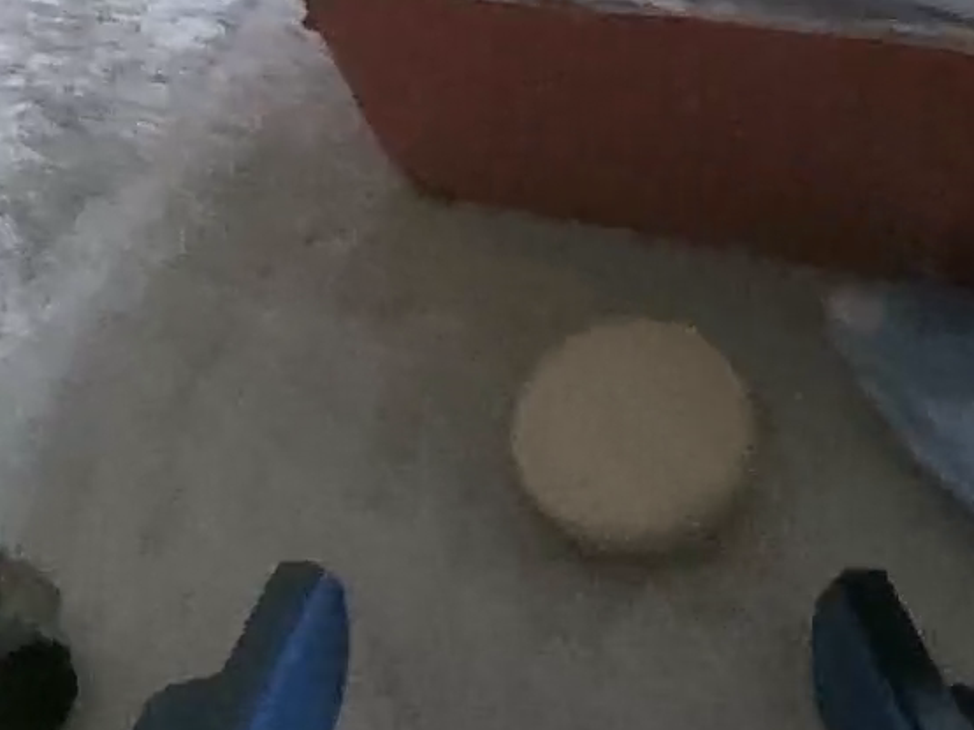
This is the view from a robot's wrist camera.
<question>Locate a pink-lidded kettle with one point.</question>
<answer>This image doesn't seem to have a pink-lidded kettle in it.</answer>
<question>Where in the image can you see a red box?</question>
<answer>967,167</answer>
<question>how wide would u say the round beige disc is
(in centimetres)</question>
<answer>3.3cm</answer>
